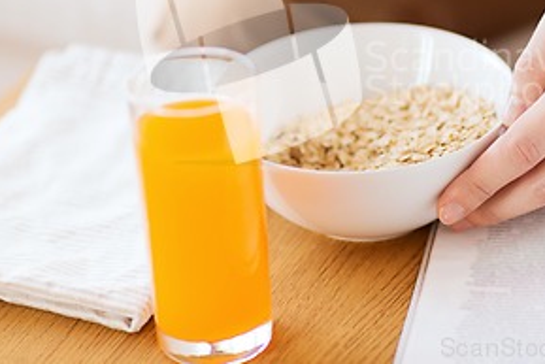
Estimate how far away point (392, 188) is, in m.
0.940
